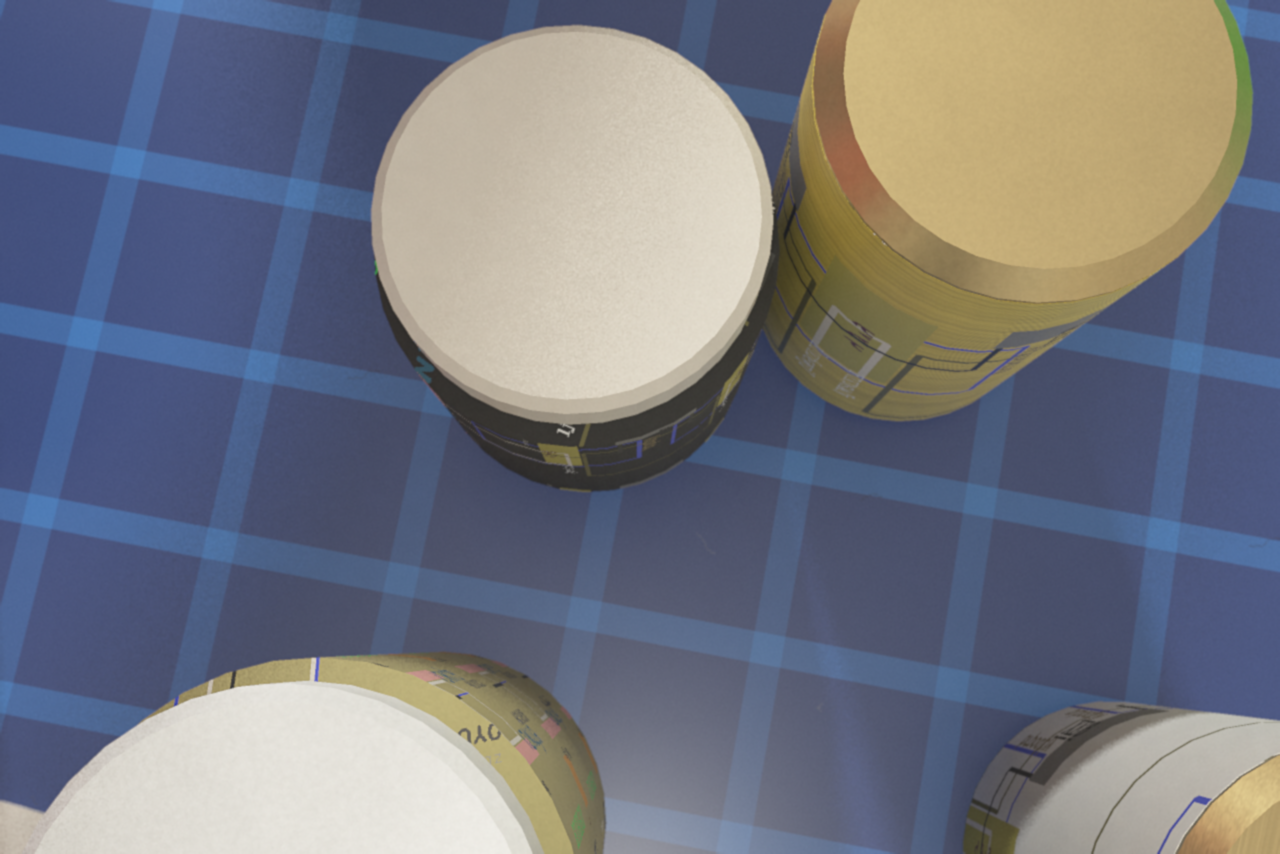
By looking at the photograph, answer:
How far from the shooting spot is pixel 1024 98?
0.210m

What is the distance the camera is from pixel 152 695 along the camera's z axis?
12.48 inches

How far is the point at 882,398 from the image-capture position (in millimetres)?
298

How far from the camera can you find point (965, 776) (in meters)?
0.315

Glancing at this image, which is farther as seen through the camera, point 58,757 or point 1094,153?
point 58,757

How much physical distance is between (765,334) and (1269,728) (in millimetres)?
142

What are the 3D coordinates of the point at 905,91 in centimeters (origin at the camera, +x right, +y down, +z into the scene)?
(3.9, -4.9, 21.0)

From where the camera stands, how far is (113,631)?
31.9 centimetres

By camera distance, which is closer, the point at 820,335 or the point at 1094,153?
the point at 1094,153

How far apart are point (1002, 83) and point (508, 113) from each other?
0.255 ft

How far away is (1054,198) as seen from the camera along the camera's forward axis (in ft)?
0.682

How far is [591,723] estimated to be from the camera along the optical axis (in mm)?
316

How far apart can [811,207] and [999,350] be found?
0.042 meters

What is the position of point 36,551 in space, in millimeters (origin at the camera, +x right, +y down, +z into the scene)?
(-136, 28, 322)

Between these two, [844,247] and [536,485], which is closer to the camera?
[844,247]

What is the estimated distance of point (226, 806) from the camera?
6.56 inches

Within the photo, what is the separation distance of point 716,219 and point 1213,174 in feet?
0.244
